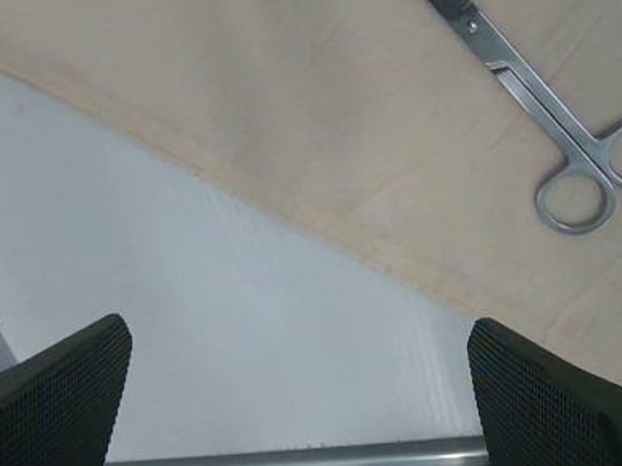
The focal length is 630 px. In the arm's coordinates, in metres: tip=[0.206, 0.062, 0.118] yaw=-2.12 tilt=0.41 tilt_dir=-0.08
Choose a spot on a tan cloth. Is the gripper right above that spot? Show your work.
Tan cloth: pixel (218, 5)
Where the gripper would land: (353, 172)
Offset right in the picture ≈ -0.050 m
Offset up in the picture ≈ 0.059 m
Picture right, in the arm's axes = (cos(yaw), sin(yaw)) = (cos(-2.12), sin(-2.12)) = (-0.522, -0.853)
Picture up, in the arm's axes = (-sin(yaw), cos(yaw)) = (0.853, -0.522)
Move = offset right × picture right + offset up × picture up = -0.050 × (-0.522, -0.853) + 0.059 × (0.853, -0.522) = (0.076, 0.012) m
Goal = tip + move = (0.206, 0.062) + (0.076, 0.012) = (0.282, 0.074) m
Length of the move = √(0.076² + 0.012²) = 0.077 m
Lined up (within 0.02 m)? 0.077 ≥ 0.02, so no
